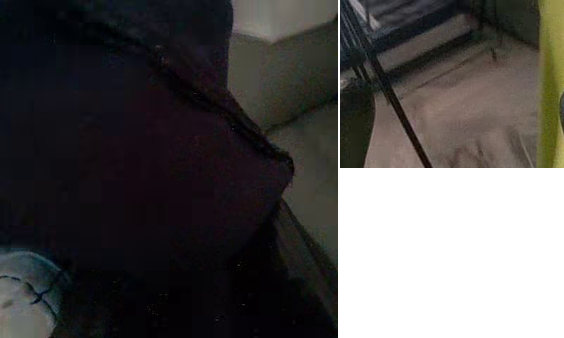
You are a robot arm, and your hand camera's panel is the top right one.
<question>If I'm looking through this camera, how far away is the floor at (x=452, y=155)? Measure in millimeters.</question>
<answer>1014 mm</answer>
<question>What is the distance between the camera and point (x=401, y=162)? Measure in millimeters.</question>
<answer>1040 mm</answer>
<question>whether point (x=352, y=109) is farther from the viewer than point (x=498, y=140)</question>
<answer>no</answer>
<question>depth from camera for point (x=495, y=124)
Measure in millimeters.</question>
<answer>1066 mm</answer>
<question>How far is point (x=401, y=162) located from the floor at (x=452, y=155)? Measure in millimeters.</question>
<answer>161 mm</answer>
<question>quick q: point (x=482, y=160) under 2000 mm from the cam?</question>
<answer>yes</answer>
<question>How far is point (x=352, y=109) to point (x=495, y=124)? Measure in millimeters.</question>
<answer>1005 mm</answer>
